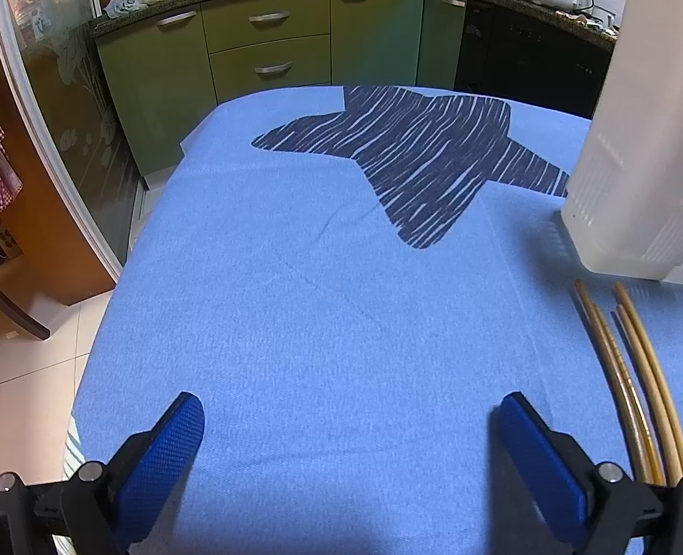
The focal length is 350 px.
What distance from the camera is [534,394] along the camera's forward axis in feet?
0.372

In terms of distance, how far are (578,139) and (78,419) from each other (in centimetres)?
39.5

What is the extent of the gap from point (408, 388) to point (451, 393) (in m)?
0.016

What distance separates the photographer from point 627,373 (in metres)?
0.109

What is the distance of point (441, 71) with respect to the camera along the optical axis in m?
1.229

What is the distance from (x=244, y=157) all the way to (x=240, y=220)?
0.205ft

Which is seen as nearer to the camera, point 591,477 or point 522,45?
point 591,477

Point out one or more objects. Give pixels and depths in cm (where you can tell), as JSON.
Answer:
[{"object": "blue tablecloth", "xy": [325, 295], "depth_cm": 14.3}, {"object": "tall white plastic utensil holder", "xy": [681, 152]}]

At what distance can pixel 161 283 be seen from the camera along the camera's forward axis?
150 millimetres

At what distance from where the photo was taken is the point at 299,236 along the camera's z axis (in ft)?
0.544

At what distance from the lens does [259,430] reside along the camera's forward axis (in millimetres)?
109

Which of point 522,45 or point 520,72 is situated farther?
point 520,72

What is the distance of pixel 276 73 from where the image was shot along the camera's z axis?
122.4 cm

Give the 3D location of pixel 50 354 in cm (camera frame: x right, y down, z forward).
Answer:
(-102.1, 24.8, 89.8)

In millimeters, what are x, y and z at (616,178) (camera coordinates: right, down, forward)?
(119, -46, 115)

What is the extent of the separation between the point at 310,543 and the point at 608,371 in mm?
135

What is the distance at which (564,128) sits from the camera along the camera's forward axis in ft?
0.850

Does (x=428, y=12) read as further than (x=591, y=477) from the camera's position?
Yes
